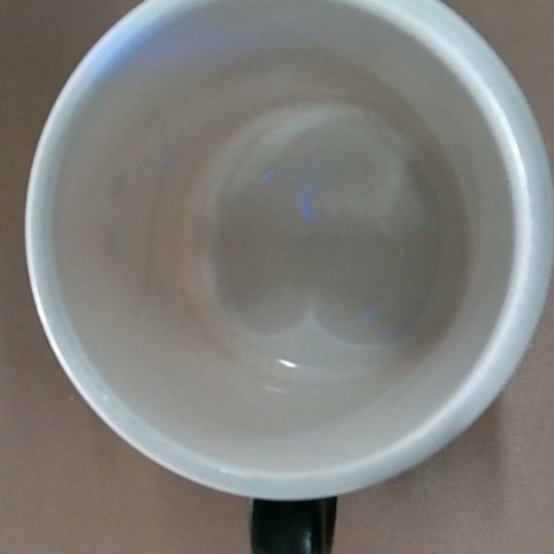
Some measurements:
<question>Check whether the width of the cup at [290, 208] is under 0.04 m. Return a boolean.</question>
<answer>false</answer>
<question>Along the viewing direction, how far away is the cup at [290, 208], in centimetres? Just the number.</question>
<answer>20.0</answer>
